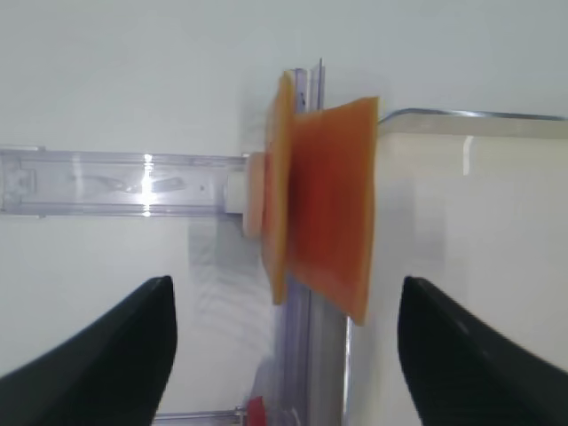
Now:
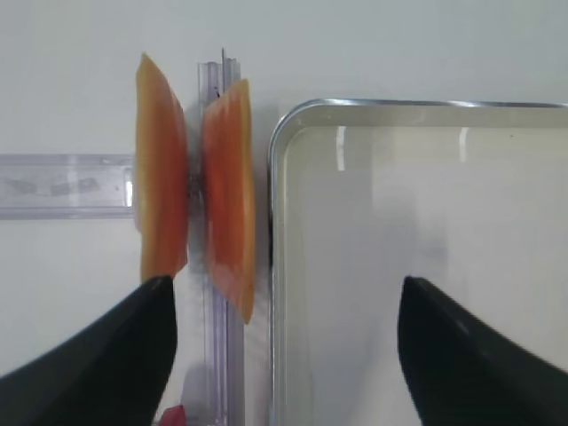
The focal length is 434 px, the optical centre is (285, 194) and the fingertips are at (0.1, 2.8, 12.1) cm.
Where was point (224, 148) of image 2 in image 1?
[338, 158]
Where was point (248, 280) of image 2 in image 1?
[364, 285]
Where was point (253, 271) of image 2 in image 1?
[368, 276]
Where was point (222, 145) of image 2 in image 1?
[331, 155]
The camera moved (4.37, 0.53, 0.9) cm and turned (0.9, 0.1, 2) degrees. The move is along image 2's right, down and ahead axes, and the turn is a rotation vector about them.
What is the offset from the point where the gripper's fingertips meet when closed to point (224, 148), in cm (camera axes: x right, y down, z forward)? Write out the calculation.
Same point in image 1: (338, 158)
Lens distortion: small
Without the rotation = (338, 158) rotated by (-0.9, -0.1, -2) degrees = (336, 163)
Parallax in x = 336 - 224 = 112 px
Pixels from centre = 336 - 285 = 51 px
Depth = (focal length × move right - pixels from centre × move ahead) / parallax = (434 × 4.37 - 51 × 0.9) / 112 = (1896.58 - 45.9) / 112 = 1850.68 / 112 = 16.5 cm
Right of the camera = (x - centre x) × depth / focal length = (224 - 285) × 16.5 / 434 = -2.3 cm
Down from the camera = (y - centre y) × depth / focal length = (148 - 194) × 16.5 / 434 = -1.7 cm
Offset = (right, down, depth) - fingertips = (-2.3, -1.7, 16.5) - (0.1, 2.8, 12.1) = (-2.4, -4.5, 4.4) cm
If I closed now, would that point be between the fingertips? no
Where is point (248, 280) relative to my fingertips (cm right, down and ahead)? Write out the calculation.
Same point in image 1: (364, 285)
Lens distortion: small
Without the rotation = (364, 285) rotated by (-0.9, -0.1, -2) degrees = (367, 289)
Parallax in x = 367 - 248 = 119 px
Pixels from centre = 367 - 285 = 82 px
Depth = (focal length × move right - pixels from centre × move ahead) / parallax = (434 × 4.37 - 82 × 0.9) / 119 = (1896.58 - 73.8) / 119 = 1822.78 / 119 = 15.3 cm
Right of the camera = (x - centre x) × depth / focal length = (248 - 285) × 15.3 / 434 = -1.3 cm
Down from the camera = (y - centre y) × depth / focal length = (280 - 194) × 15.3 / 434 = 3.0 cm
Offset = (right, down, depth) - fingertips = (-1.3, 3.0, 15.3) - (0.1, 2.8, 12.1) = (-1.4, 0.2, 3.2) cm
If I closed now, would that point be between the fingertips? no
